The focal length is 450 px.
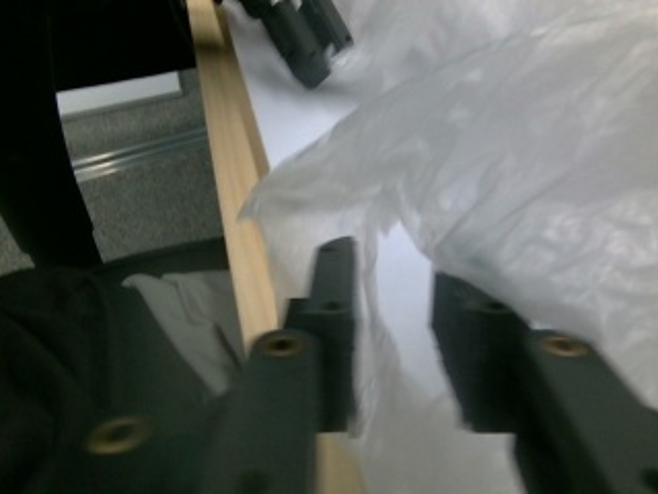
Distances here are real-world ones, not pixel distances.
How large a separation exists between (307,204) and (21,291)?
0.687 ft

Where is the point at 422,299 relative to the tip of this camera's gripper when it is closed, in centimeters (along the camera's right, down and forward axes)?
(1.9, 1.1, 5.3)

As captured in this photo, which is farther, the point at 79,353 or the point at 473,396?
the point at 79,353

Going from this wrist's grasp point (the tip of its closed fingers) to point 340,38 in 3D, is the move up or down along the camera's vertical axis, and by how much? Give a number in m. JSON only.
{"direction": "up", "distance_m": 0.114}

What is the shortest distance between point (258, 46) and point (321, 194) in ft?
0.524

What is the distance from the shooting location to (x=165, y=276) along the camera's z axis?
0.341m

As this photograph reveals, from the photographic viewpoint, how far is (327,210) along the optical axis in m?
0.182

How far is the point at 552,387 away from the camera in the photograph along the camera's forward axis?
6.0 cm

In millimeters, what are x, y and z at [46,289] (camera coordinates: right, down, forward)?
(-175, 26, 285)

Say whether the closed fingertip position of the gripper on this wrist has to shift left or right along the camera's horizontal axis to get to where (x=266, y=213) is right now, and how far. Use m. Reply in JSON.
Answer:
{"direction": "left", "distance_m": 0.042}

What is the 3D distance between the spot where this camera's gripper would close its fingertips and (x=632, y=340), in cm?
10.4

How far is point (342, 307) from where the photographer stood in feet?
0.258

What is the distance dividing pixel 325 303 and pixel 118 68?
140.7 cm

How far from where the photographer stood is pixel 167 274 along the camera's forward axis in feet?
1.123

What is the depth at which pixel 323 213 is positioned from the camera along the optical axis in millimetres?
183

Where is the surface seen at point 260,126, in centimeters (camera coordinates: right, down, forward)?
(-3.7, -6.5, 24.2)

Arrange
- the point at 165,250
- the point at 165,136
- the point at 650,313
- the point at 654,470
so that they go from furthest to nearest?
the point at 165,136 → the point at 165,250 → the point at 650,313 → the point at 654,470

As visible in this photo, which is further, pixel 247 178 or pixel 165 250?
pixel 165 250

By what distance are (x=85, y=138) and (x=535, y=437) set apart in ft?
5.125

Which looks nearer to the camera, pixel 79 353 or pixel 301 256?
pixel 301 256

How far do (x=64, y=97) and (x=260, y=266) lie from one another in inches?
58.07

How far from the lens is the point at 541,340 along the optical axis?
7.1 centimetres

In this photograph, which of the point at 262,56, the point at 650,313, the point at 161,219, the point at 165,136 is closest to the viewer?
the point at 650,313

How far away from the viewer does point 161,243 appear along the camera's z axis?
110.0cm

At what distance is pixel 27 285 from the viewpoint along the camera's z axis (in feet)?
0.947

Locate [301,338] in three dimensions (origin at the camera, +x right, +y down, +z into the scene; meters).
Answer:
(-0.004, 0.015, 0.072)

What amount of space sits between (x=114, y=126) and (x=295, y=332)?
5.011 feet
